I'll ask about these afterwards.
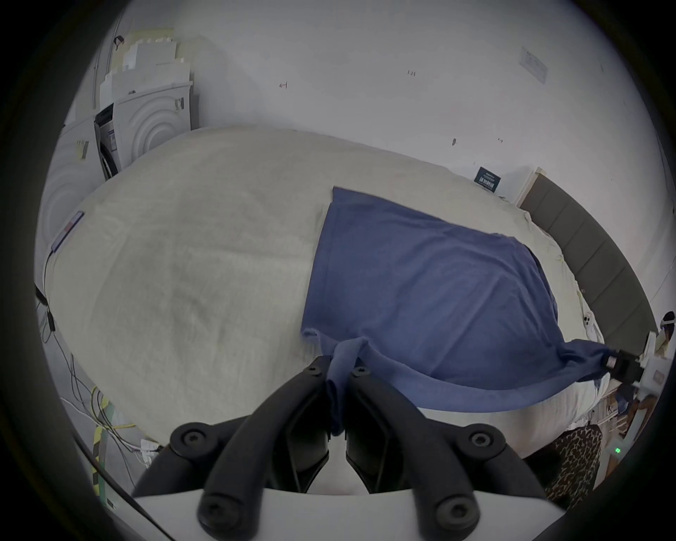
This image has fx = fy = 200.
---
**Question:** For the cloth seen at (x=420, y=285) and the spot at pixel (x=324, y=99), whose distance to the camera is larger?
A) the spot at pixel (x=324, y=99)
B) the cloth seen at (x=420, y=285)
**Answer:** A) the spot at pixel (x=324, y=99)

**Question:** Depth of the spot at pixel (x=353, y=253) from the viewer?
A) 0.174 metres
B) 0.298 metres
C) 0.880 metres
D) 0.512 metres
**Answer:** B) 0.298 metres

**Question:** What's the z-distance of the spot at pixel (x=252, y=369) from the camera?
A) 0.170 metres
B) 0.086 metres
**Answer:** A) 0.170 metres

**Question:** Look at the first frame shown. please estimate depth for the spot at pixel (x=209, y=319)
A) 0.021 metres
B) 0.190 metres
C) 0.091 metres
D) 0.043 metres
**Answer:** B) 0.190 metres

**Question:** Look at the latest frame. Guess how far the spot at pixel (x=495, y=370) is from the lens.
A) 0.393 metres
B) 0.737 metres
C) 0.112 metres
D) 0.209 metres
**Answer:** D) 0.209 metres

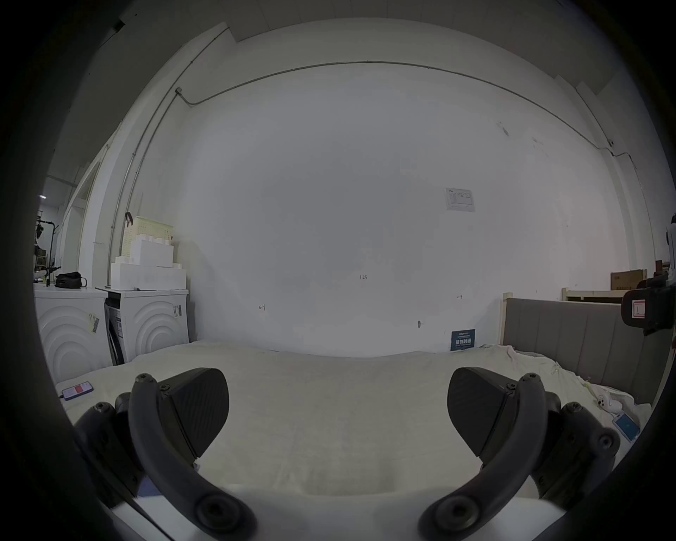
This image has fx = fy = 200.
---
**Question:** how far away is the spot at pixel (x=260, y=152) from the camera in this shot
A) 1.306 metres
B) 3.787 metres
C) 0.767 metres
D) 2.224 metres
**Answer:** A) 1.306 metres

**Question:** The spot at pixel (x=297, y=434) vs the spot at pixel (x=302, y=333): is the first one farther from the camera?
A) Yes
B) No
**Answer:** B) No

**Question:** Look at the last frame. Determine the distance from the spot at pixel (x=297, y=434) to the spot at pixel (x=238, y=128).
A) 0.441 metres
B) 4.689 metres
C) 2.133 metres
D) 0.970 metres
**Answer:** C) 2.133 metres

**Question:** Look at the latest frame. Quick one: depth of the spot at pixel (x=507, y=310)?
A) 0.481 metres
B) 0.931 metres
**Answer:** B) 0.931 metres

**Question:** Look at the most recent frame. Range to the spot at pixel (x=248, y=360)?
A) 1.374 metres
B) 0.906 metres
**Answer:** B) 0.906 metres

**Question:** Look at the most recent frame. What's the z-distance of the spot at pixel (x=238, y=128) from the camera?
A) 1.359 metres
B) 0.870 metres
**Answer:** A) 1.359 metres

